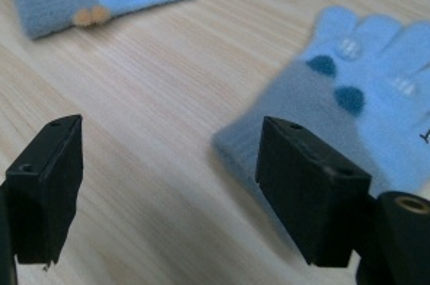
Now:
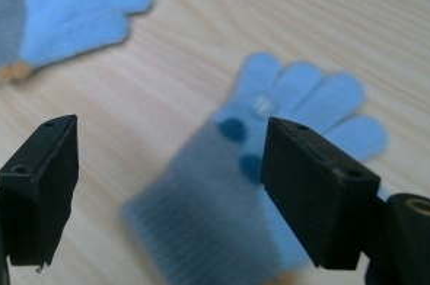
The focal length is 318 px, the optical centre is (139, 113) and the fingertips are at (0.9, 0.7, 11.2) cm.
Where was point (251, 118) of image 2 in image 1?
[337, 58]
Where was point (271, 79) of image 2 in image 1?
[350, 27]
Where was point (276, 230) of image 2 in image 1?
[379, 159]
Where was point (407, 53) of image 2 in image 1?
out of view
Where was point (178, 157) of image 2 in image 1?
[266, 93]
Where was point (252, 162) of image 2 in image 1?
[347, 94]
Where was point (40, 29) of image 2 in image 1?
out of view
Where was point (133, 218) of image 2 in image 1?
[219, 153]
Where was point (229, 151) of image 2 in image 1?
[322, 84]
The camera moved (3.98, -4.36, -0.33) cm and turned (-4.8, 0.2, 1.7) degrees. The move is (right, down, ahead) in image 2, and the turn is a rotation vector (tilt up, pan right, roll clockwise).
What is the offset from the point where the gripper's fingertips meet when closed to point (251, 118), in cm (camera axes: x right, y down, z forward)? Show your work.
Match in image 1: (337, 58)
Lens distortion: small
Corrected for the turn = (337, 58) rotated by (4.8, -0.2, -1.7) degrees = (337, 24)
Shift in y = 24 - 118 = -94 px
Pixels from centre = 24 - 113 = -89 px
Depth = (focal length * move down - pixels from centre * move ahead) / shift = (318 * (-4.36) - (-89) * (-0.33)) / (-94) = (-1386.48 - 29.37) / (-94) = -1415.85 / (-94) = 15.1 cm
Right of the camera = (x - centre x) * depth / focal length = (251 - 139) * 15.1 / 318 = 5.3 cm
Down from the camera = (y - centre y) * depth / focal length = (118 - 113) * 15.1 / 318 = 0.2 cm
From the fingertips = (right, down, depth) - fingertips = (5.3, 0.2, 15.1) - (0.9, 0.7, 11.2) = (4.4, -0.5, 3.9) cm
Between the fingers? no
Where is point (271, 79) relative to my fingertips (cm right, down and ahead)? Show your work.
Match in image 1: (350, 27)
Lens distortion: small
Corrected for the turn = (350, 27) rotated by (4.8, -0.2, -1.7) degrees = (351, -9)
Shift in y = -9 - 79 = -88 px
Pixels from centre = -9 - 113 = -122 px
Depth = (focal length * move down - pixels from centre * move ahead) / shift = (318 * (-4.36) - (-122) * (-0.33)) / (-88) = (-1386.48 - 40.26) / (-88) = -1426.74 / (-88) = 16.2 cm
Right of the camera = (x - centre x) * depth / focal length = (271 - 139) * 16.2 / 318 = 6.7 cm
Down from the camera = (y - centre y) * depth / focal length = (79 - 113) * 16.2 / 318 = -1.7 cm
From the fingertips = (right, down, depth) - fingertips = (6.7, -1.7, 16.2) - (0.9, 0.7, 11.2) = (5.8, -2.4, 5.0) cm
Between the fingers? no
